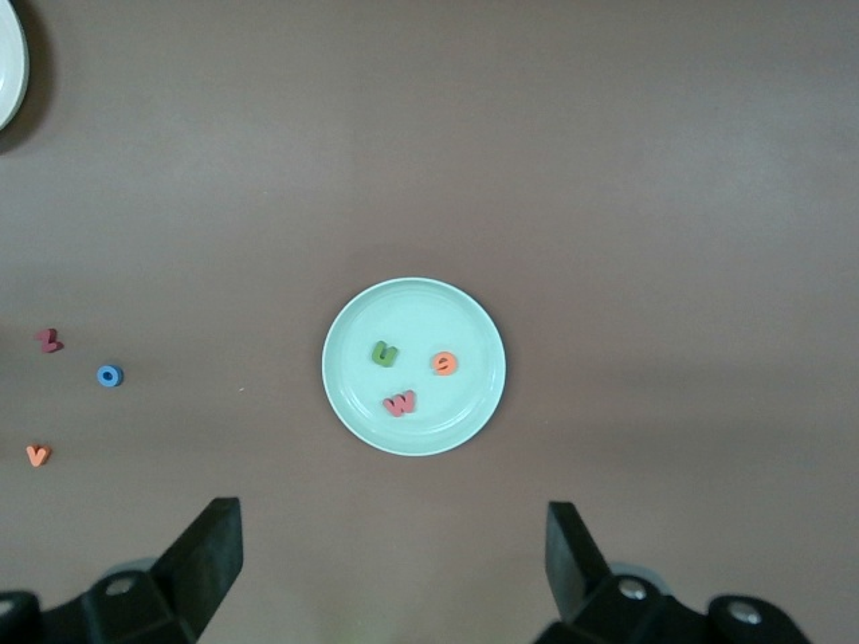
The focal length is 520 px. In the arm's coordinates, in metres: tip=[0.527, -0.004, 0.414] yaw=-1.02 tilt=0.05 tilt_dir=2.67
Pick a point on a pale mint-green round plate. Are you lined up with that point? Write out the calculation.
Pale mint-green round plate: at (422, 315)
Where the gripper would land: (435, 325)
Gap right in the picture: about -0.013 m
Gap up in the picture: about 0.011 m
Picture right, in the arm's axes = (cos(yaw), sin(yaw)) = (cos(-1.02), sin(-1.02)) = (0.523, -0.852)
Picture up, in the arm's axes = (-sin(yaw), cos(yaw)) = (0.852, 0.523)
Move = gap right * picture right + gap up * picture up = -0.013 * (0.523, -0.852) + 0.011 * (0.852, 0.523) = (0.003, 0.017) m
Target = tip + move = (0.527, -0.004) + (0.003, 0.017) = (0.530, 0.013) m
Length of the move = sqrt(0.003^2 + 0.017^2) = 0.017 m
Lined up (within 0.02 m)? 0.017 < 0.02, so yes
